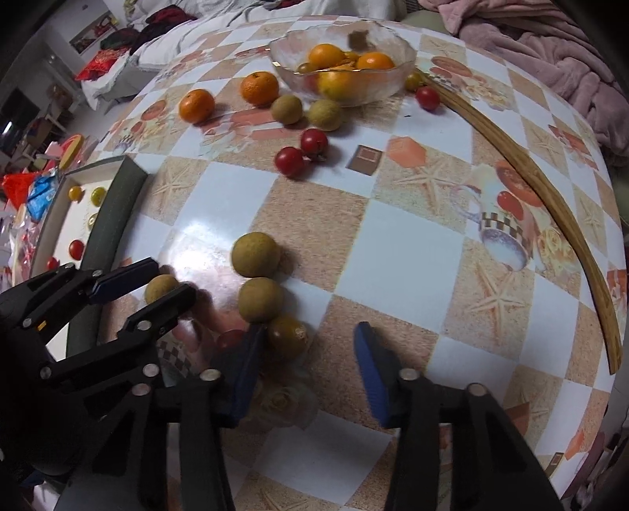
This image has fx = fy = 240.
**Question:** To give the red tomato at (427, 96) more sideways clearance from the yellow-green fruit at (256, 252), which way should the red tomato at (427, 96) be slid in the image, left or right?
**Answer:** Right

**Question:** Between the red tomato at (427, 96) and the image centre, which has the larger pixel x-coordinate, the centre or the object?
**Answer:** The object

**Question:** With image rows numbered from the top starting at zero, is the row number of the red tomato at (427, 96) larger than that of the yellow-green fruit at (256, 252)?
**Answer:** No

